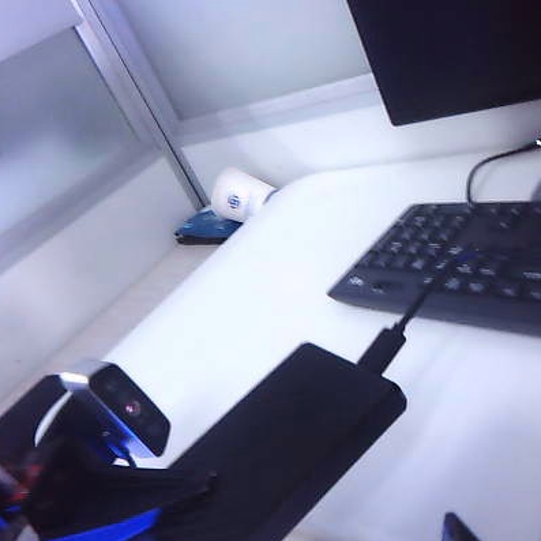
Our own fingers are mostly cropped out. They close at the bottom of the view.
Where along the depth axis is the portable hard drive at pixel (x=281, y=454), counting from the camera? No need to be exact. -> Looks like 0.28 metres.
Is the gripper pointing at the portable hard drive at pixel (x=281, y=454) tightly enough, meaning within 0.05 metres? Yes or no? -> no
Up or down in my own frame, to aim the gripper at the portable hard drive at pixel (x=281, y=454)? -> You'd move down.
